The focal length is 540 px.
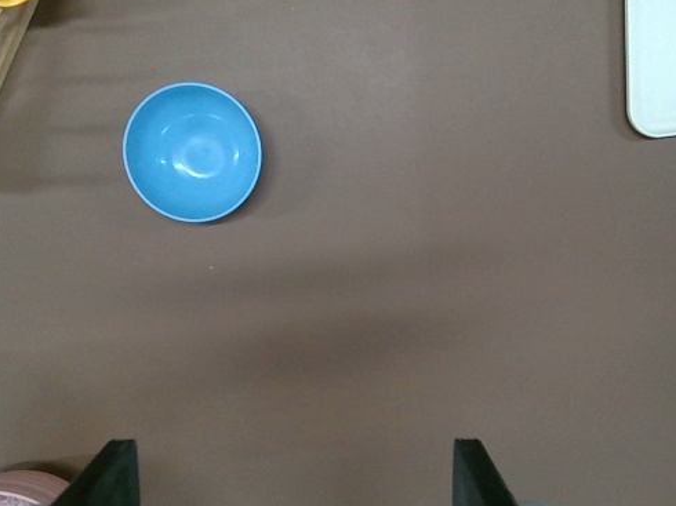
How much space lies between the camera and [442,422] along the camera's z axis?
2.087ft

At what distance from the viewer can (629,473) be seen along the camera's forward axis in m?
0.66

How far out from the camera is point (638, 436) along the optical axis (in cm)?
64.9

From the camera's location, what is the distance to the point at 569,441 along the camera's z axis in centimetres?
64.7

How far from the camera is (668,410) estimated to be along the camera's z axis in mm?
644

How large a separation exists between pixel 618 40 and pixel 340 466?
0.57 m

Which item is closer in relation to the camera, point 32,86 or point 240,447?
point 32,86

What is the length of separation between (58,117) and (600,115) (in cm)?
58.1

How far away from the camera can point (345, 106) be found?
56.7 centimetres

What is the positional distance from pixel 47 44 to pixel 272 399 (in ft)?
1.49

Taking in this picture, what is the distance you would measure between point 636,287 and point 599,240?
2.88 inches

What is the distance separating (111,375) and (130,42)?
1.214 feet

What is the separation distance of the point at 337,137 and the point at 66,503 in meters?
0.49

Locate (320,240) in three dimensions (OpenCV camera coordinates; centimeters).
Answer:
(-1.9, -1.4, 59.2)

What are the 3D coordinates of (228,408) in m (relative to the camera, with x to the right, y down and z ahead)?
(-0.129, 0.182, 0.625)

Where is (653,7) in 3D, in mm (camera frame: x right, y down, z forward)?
(331, -259, 560)

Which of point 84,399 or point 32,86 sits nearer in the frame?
point 32,86

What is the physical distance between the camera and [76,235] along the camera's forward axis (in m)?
0.58

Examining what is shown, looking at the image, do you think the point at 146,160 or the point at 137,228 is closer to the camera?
the point at 146,160

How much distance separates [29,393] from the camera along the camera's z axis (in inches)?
24.16

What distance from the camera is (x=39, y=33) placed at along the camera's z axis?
543 millimetres
